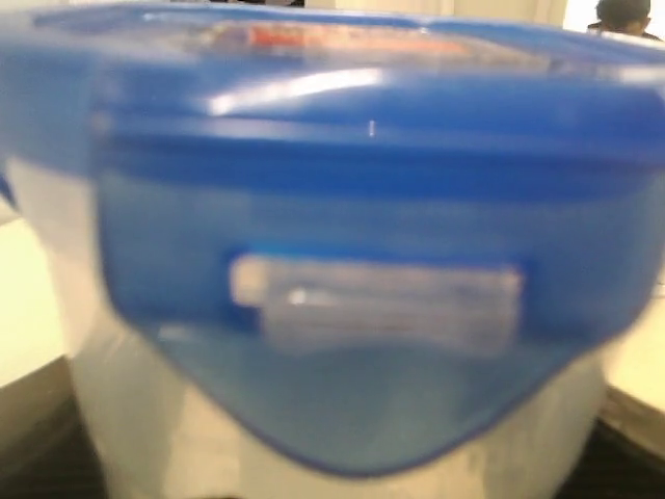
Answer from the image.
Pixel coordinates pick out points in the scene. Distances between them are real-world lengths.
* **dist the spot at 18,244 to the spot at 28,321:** 14.3 cm
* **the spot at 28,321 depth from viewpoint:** 35.7 cm
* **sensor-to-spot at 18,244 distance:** 46.9 cm
